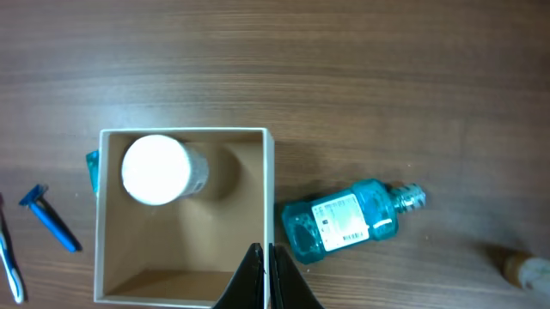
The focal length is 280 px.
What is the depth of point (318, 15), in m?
0.40
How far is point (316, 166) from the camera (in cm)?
38.4
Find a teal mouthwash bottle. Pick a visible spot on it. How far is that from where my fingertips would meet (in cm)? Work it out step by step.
Where the fingertips would meet: at (271, 255), depth ≈ 9.5 cm
Teal mouthwash bottle: at (348, 218), depth ≈ 32.7 cm
Forward = object depth - fingertip depth = 32.7 - 9.5 = 23.2 cm
Right of the fingertips ≈ 8.9 cm
Down from the fingertips ≈ 4.1 cm
Straight-line distance = √(forward² + right² + down²) = √(23.2² + 8.9² + 4.1²) = 25.2 cm
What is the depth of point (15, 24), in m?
0.44
